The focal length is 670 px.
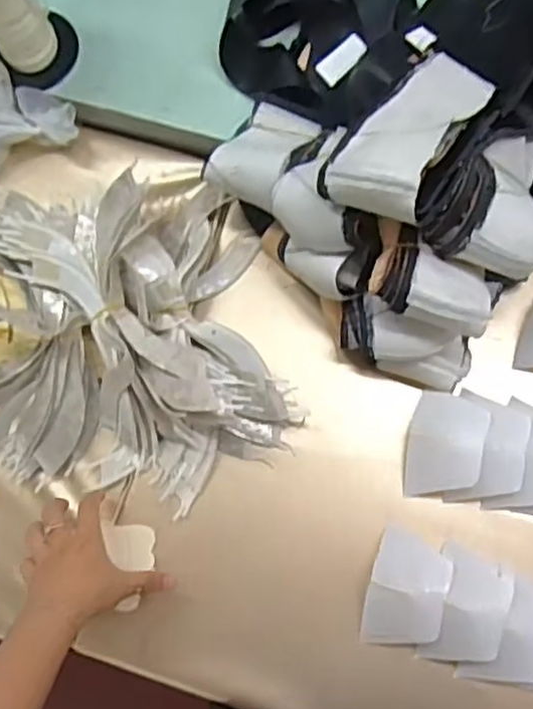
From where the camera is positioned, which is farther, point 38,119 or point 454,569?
point 38,119

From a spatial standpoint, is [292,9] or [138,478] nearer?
[138,478]

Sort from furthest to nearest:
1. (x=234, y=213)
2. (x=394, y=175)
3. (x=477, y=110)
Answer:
(x=234, y=213) > (x=477, y=110) > (x=394, y=175)

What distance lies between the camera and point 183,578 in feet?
2.046

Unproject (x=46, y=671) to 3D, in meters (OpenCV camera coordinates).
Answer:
(-0.154, 0.223, 0.444)

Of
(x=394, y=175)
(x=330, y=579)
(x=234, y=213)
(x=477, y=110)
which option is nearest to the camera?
(x=394, y=175)

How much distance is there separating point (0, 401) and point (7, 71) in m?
0.348

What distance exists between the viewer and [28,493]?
2.163 ft

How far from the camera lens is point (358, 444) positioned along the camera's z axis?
646mm

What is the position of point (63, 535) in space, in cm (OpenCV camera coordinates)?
(-17.8, 16.1, 57.2)

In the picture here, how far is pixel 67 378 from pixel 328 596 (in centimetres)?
32.9

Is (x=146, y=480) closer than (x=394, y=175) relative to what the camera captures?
No

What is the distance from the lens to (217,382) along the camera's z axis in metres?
0.633

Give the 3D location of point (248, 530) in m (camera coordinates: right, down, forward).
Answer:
(-0.017, 0.174, 0.636)

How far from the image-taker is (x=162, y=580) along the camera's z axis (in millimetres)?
577

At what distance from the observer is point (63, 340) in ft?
2.151

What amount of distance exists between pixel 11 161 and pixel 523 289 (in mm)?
551

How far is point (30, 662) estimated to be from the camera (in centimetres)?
42.9

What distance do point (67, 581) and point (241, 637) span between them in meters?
0.191

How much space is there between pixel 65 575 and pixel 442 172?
0.440 meters

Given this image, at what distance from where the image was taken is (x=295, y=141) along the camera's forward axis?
655 millimetres

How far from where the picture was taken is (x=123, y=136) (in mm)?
748

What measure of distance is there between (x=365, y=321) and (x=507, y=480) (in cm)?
19.4
